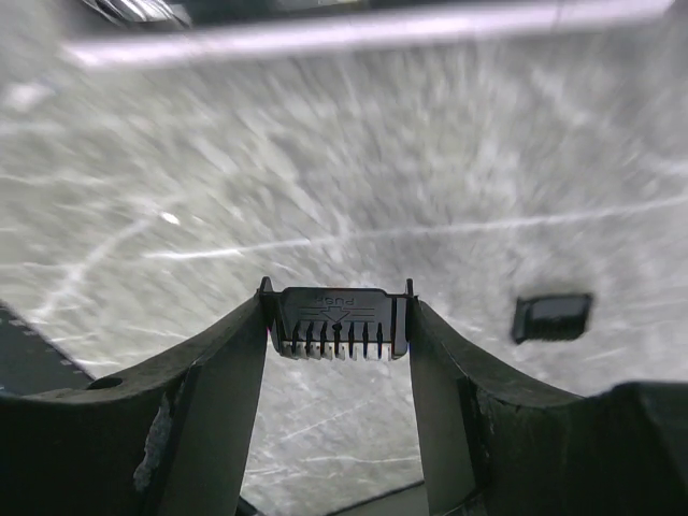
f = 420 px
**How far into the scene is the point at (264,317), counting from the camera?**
about 6 inches

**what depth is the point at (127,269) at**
about 10 inches

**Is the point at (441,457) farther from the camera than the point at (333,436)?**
no

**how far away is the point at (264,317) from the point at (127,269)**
about 6 inches

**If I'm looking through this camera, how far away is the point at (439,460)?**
about 4 inches

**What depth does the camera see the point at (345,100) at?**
about 8 inches

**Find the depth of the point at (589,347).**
about 12 inches

